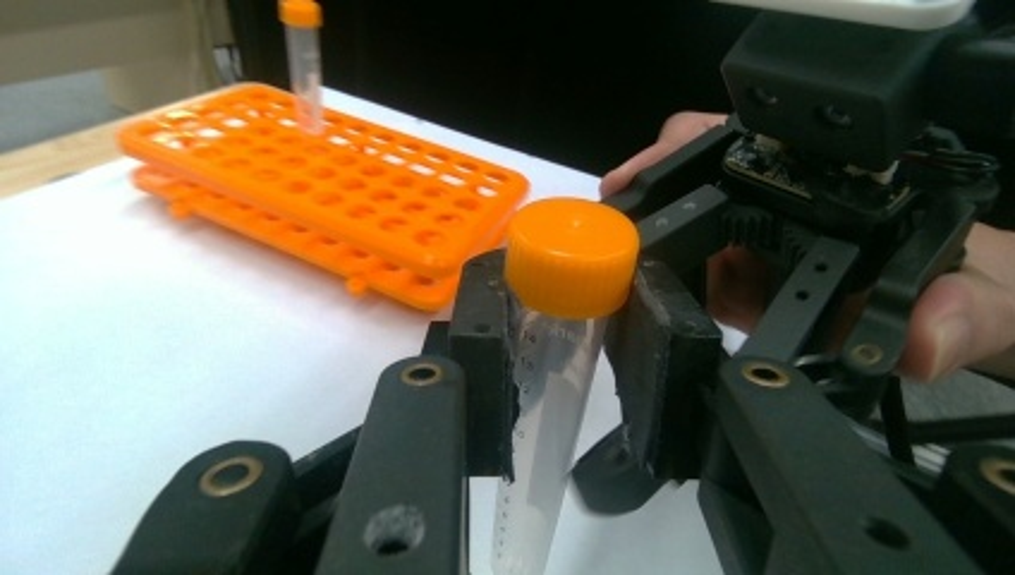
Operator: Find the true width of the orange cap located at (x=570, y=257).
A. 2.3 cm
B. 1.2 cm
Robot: A
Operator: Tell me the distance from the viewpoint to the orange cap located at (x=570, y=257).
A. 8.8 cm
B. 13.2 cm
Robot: A
